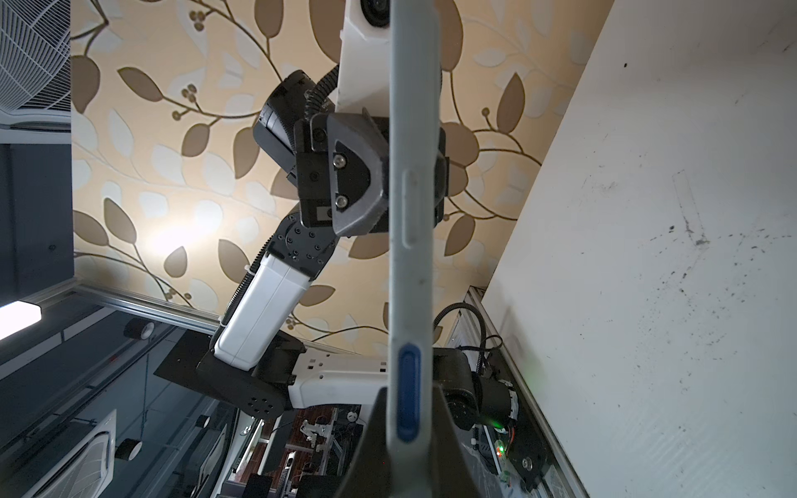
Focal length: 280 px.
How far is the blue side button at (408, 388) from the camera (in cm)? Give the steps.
Actual span: about 2.3 cm
Edges: (407, 442), (409, 343)
Span in the image = sqrt((409 - 407)^2 + (442 - 343)^2) = 99 px
Depth = focal length * actual span / span in the image = 280 * 2.3 / 99 = 6.5 cm
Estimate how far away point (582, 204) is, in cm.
41.6
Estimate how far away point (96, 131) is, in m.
0.559
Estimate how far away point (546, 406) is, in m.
0.376
